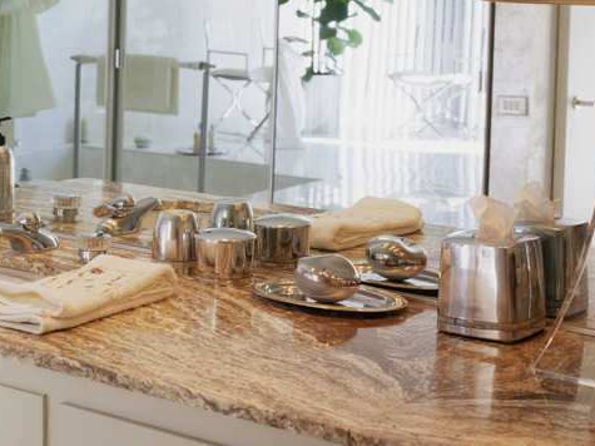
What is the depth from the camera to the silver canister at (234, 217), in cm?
183.8
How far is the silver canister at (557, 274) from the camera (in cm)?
144.1
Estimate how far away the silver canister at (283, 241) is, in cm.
175.7
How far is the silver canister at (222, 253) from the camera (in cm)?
165.8
